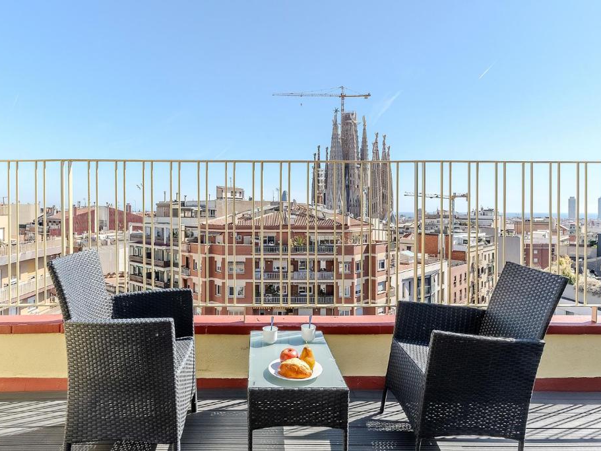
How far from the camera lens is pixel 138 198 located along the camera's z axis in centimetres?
255

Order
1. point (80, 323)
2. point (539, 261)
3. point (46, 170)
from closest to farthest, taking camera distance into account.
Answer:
point (80, 323) < point (46, 170) < point (539, 261)

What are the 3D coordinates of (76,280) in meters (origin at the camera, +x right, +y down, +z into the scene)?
(-1.12, 0.28, 1.87)

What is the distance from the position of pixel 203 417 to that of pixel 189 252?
1.18m

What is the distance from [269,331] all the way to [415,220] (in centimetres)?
128

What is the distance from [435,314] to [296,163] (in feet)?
4.47

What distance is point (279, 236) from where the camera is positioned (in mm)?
2751

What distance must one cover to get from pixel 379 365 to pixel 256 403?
49.5 inches

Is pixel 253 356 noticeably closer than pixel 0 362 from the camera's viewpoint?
Yes

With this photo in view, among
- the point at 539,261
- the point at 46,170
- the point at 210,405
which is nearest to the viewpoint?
the point at 210,405

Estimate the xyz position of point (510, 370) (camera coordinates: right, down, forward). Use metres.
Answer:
(0.90, 0.62, 1.55)

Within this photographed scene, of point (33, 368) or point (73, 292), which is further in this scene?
point (33, 368)

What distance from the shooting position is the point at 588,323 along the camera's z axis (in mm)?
2449

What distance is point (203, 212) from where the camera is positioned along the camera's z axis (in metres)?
2.85

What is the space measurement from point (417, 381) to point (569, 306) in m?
1.60

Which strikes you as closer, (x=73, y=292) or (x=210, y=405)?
(x=73, y=292)

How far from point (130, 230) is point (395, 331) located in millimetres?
2274

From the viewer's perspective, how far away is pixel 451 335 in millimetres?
1535

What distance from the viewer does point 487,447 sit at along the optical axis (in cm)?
180

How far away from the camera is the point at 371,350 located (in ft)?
8.15

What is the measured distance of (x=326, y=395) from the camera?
1449 millimetres

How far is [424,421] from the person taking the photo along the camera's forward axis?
5.18ft

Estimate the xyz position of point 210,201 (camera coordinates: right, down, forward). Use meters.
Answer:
(-0.67, -0.18, 2.75)
